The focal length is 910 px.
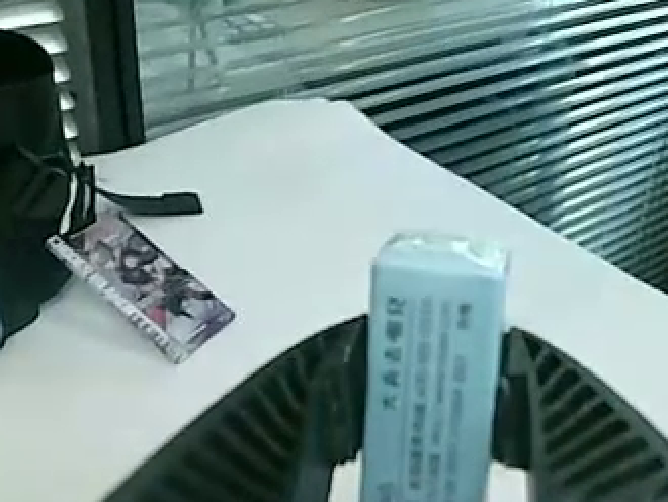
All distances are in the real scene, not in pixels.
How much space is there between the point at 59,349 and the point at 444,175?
30.0 centimetres

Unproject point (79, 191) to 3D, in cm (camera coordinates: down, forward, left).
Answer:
(-3.3, 51.6, 13.5)

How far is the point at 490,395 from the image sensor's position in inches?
4.96

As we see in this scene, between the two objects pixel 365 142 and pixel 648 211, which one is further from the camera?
pixel 648 211

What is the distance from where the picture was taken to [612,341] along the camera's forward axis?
51.2 centimetres

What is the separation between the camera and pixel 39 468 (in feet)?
1.459

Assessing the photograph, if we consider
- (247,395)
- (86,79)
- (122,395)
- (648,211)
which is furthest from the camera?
(648,211)

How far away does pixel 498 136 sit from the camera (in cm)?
99.7

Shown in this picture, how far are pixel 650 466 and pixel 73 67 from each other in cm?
65.5

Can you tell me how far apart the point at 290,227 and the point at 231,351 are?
131 millimetres

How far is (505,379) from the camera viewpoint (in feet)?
0.415

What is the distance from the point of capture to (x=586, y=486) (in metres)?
0.095

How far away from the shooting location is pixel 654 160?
1184mm

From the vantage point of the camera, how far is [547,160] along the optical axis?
1059mm

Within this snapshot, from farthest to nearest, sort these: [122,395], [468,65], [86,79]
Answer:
[468,65] > [86,79] > [122,395]

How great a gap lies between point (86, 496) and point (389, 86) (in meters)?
0.551

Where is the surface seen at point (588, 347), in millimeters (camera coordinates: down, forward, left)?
(55, 507, -144)

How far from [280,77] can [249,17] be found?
0.063 m

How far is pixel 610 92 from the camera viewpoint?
108.0 cm

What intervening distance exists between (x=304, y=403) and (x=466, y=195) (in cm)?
55.1

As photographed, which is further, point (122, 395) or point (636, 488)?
point (122, 395)

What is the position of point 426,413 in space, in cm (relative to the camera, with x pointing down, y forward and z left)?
(2.3, 12.8, -1.3)

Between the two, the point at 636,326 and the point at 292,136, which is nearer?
the point at 636,326
